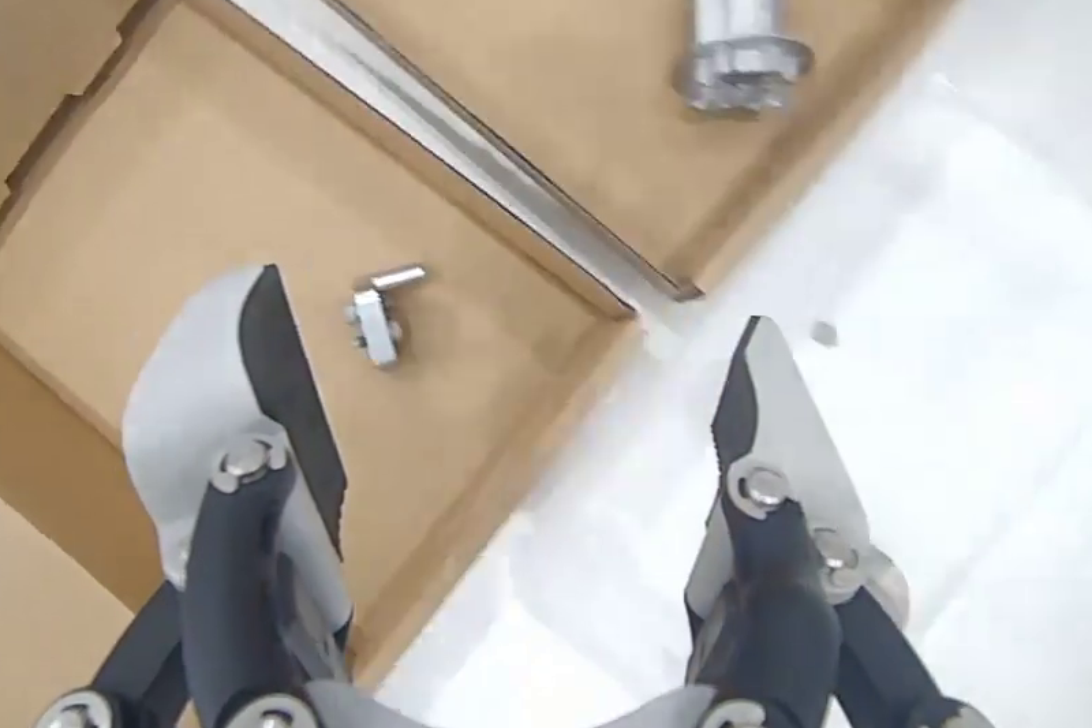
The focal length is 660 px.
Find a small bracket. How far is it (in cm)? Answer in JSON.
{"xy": [381, 313], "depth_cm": 29.6}
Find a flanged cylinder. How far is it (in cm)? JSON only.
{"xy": [740, 17], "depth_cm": 25.7}
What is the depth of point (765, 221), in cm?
22.9
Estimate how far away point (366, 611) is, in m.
0.31
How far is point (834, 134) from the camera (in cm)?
22.9
